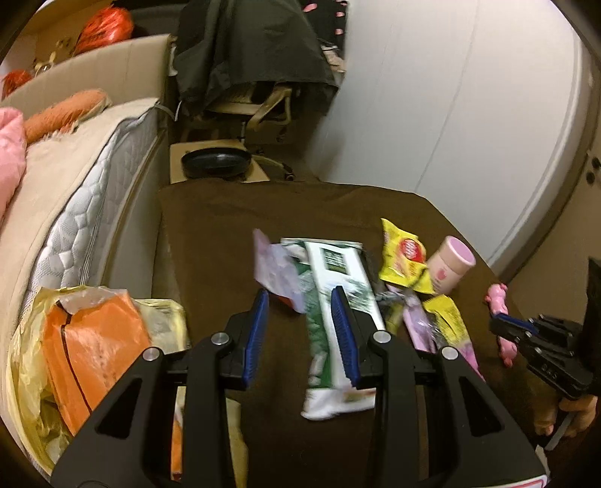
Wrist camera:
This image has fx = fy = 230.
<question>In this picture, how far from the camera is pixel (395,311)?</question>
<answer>15.6cm</answer>
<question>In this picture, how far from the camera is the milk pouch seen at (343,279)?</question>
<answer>19.7cm</answer>
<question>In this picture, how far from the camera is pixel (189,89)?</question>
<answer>68.2cm</answer>
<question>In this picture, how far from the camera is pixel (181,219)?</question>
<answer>24.4cm</answer>
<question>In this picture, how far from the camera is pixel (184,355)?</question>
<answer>7.0cm</answer>
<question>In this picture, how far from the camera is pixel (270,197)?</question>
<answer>31.0cm</answer>
